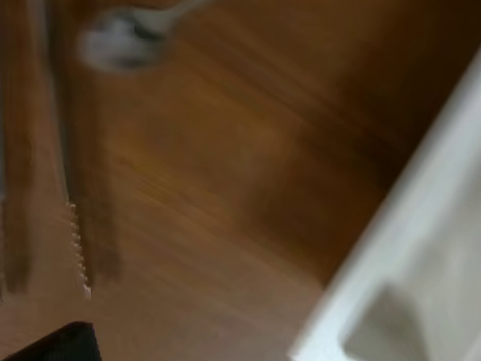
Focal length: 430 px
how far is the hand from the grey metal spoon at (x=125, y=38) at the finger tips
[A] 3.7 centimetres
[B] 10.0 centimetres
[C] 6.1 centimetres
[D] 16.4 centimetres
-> D
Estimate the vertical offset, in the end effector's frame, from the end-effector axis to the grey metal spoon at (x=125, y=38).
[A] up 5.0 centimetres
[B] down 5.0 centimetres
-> A
